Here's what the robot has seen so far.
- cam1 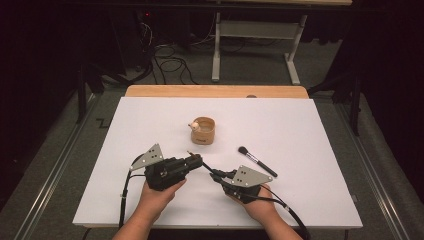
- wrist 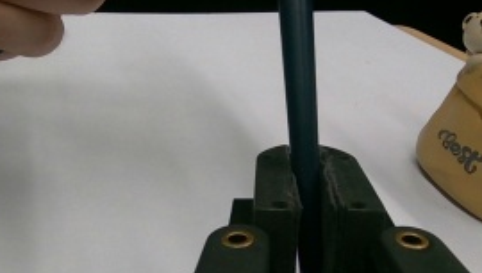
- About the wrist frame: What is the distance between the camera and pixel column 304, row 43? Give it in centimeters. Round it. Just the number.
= 8
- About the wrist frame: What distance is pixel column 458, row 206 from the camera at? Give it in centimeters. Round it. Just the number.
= 22
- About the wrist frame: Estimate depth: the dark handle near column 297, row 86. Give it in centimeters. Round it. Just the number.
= 8
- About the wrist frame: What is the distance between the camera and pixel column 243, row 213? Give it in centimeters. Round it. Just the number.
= 8
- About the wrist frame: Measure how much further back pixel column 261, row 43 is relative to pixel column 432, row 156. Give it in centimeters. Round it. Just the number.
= 18
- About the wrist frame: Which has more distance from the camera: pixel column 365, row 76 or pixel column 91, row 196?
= pixel column 365, row 76
